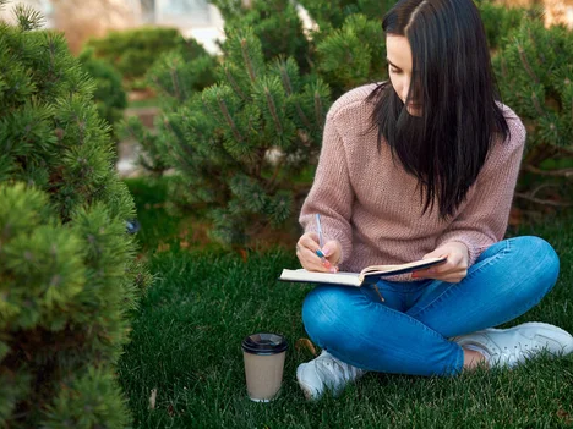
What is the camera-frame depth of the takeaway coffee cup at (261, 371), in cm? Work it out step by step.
Edge pixels: (264, 332), (264, 402)
True span parallel to the image plane ≈ 18.3 cm
Span in pixels = 402 - 332 = 70 px
Focal length ≈ 720 px
Depth = focal length · true span / span in pixels = 720 · 18.3 / 70 = 188.2 cm
